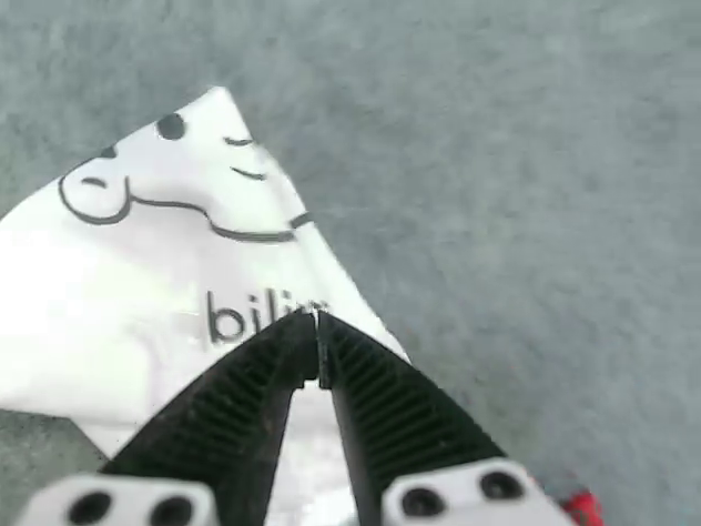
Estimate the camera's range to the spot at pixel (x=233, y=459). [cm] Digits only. 8.5
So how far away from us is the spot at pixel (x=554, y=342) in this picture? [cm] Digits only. 24.9
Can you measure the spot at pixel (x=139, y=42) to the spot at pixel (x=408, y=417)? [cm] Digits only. 17.7
